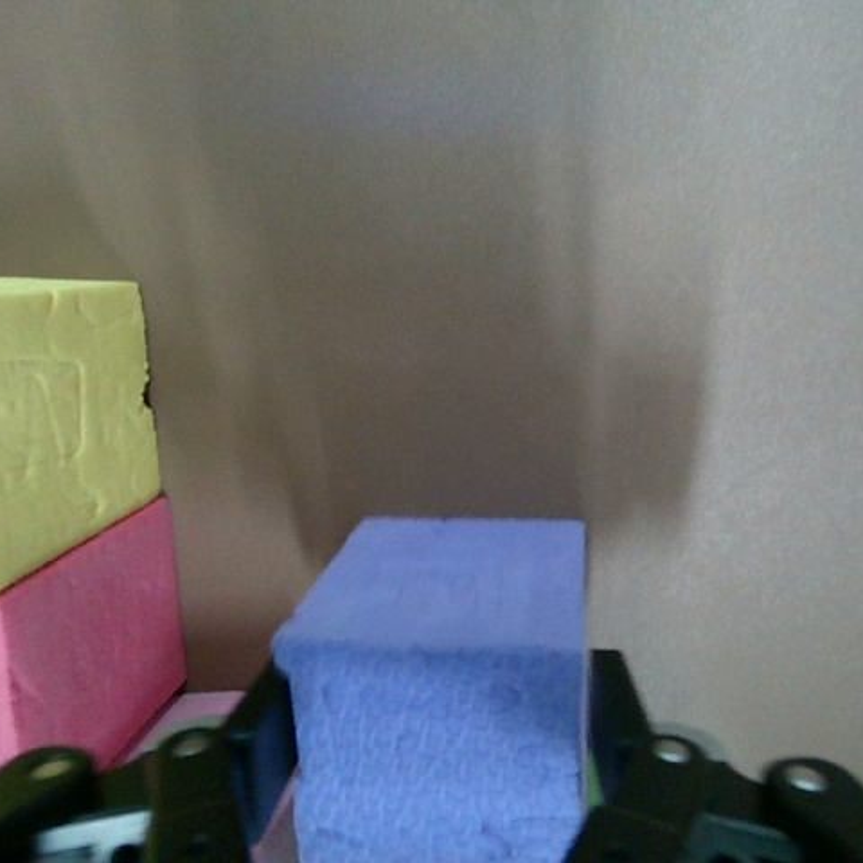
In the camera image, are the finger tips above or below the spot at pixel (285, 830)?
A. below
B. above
B.

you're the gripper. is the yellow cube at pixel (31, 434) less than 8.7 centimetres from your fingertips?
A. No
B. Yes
A.

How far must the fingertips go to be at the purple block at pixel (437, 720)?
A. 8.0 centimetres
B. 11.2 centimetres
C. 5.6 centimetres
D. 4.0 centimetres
D.

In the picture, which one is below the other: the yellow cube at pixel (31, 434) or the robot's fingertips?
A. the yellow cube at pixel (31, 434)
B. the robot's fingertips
B.

